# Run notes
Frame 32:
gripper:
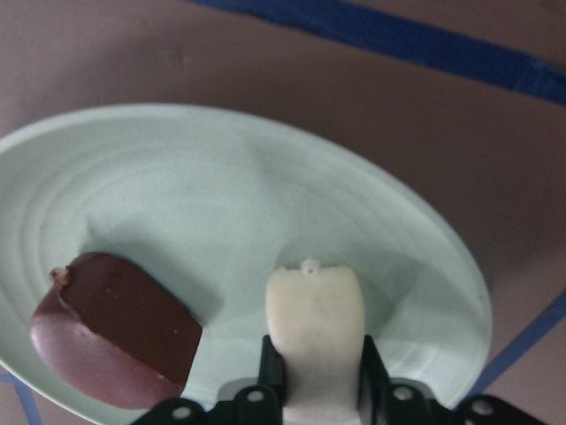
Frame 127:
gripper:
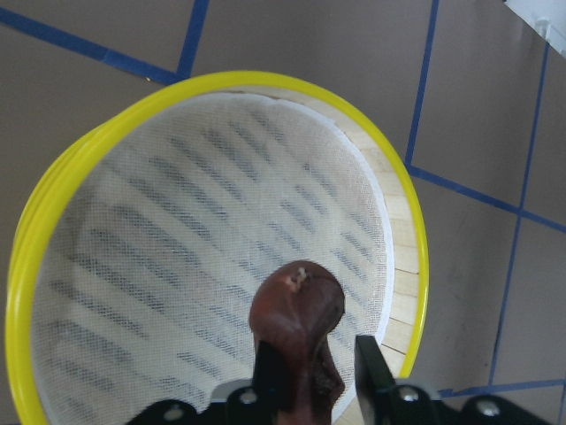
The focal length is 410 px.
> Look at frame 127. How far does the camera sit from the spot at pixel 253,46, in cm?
It's roughly 32.0 cm from the lens.
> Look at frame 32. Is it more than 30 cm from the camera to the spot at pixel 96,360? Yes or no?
No
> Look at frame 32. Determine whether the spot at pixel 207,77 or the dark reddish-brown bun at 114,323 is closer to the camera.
The spot at pixel 207,77 is closest.
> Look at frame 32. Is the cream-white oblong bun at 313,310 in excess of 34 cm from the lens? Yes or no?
No
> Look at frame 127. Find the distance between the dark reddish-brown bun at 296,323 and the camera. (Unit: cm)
I'd say 13.9 cm.
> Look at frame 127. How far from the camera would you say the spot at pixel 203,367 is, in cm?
Roughly 27.4 cm.
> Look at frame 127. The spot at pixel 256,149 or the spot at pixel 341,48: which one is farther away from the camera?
Probably the spot at pixel 341,48.
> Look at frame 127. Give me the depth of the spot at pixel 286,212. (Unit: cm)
About 28.9 cm.
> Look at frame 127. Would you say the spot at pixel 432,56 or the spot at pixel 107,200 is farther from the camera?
The spot at pixel 432,56 is the more distant one.
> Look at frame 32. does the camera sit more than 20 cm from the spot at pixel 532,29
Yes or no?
No
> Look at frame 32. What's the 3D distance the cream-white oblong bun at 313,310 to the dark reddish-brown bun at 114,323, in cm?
They're about 6.9 cm apart.
